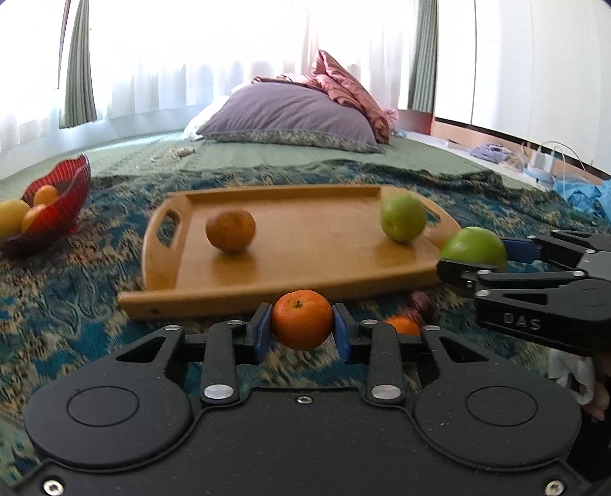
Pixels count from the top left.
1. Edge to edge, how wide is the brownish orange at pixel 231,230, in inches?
Around 1.9in across.
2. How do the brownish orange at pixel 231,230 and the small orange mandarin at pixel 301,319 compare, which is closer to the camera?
The small orange mandarin sits closer.
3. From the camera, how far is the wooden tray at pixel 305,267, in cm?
The camera is 27.5cm from the wooden tray at pixel 305,267.
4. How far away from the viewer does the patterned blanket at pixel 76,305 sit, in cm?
Maybe 20.0cm.
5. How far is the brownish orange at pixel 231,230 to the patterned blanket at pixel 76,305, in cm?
17.4cm
